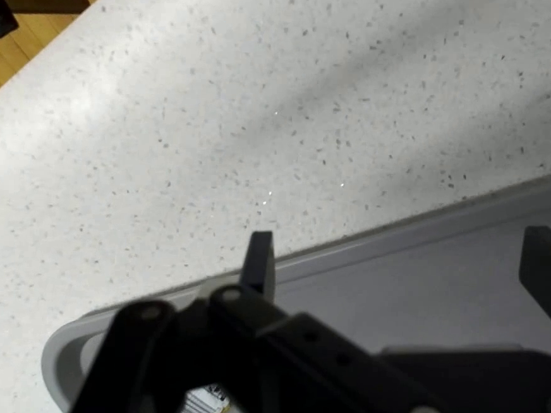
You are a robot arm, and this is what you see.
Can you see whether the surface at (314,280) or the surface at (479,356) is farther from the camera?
the surface at (314,280)
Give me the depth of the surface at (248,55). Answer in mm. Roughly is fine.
about 235 mm
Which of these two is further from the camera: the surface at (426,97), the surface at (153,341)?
the surface at (426,97)
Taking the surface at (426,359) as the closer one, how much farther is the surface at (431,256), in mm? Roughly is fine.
about 165 mm
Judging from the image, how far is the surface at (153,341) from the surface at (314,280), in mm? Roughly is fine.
about 187 mm
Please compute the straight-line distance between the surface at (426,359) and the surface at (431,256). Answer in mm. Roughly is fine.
about 175 mm
